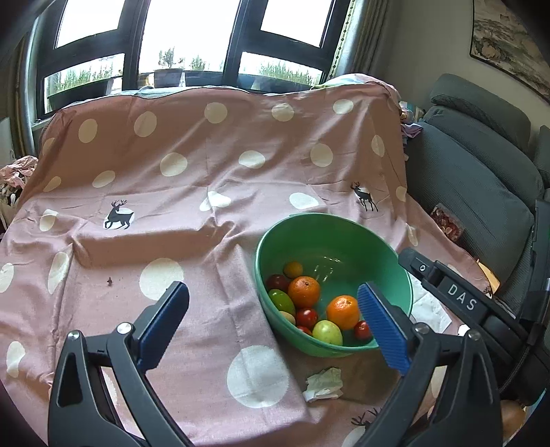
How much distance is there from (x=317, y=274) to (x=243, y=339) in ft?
0.496

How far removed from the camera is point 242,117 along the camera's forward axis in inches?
21.03

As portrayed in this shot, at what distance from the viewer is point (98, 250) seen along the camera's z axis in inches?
9.23

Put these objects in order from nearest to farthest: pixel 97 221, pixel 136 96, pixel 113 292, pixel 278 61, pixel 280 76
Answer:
1. pixel 113 292
2. pixel 97 221
3. pixel 136 96
4. pixel 278 61
5. pixel 280 76

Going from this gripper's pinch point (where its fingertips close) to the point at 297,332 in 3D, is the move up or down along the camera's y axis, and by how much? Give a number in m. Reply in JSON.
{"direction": "down", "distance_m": 0.057}

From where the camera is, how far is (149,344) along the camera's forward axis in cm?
6.2

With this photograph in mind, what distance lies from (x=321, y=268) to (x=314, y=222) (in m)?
0.071

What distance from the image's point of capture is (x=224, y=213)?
0.349m

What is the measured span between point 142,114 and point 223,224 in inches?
16.21

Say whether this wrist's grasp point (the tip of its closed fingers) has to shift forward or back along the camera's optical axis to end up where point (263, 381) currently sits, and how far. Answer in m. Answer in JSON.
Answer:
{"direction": "forward", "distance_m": 0.034}

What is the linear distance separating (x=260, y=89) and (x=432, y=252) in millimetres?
1282

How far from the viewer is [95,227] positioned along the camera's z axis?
259 millimetres

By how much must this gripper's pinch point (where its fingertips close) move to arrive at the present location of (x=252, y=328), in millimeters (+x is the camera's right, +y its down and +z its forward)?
(-25, 76, 76)

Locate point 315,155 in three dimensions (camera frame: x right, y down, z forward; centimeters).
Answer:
(11.0, -19.4, 55.8)

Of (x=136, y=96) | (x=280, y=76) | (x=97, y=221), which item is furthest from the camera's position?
(x=280, y=76)

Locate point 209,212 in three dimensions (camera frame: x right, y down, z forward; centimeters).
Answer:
(-10.9, -2.0, 33.4)

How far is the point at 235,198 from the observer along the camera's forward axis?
0.407 meters

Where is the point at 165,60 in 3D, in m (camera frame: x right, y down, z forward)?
(-0.624, -0.935, 0.793)

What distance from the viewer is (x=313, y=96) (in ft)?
1.895

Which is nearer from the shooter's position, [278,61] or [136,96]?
[136,96]

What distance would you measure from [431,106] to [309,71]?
85.2 centimetres

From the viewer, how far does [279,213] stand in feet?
1.347

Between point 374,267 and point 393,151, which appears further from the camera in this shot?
point 393,151

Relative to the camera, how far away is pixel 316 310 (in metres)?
0.263

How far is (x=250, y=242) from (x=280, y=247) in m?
0.047

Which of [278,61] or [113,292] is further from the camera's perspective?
[278,61]

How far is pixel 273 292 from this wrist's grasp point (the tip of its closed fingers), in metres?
0.123
